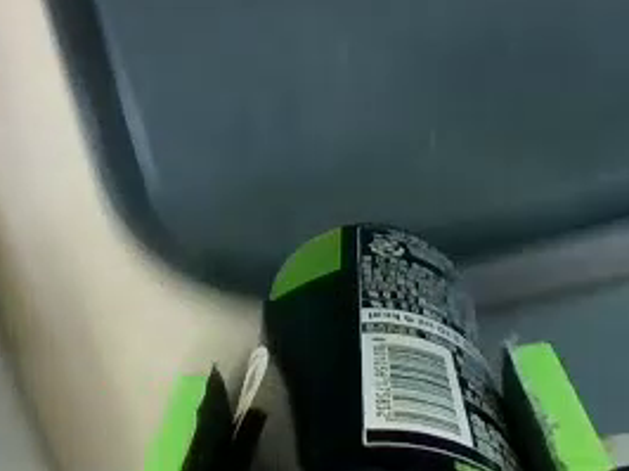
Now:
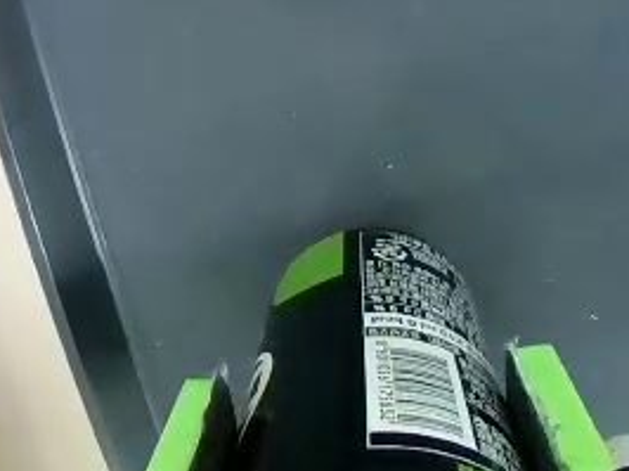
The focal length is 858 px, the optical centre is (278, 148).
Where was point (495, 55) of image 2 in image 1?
out of view
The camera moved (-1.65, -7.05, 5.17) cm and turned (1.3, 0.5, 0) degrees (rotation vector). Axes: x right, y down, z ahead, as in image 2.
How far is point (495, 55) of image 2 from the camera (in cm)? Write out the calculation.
In image 1: out of view, so can't triangulate
Depth by eye: about 20.4 cm
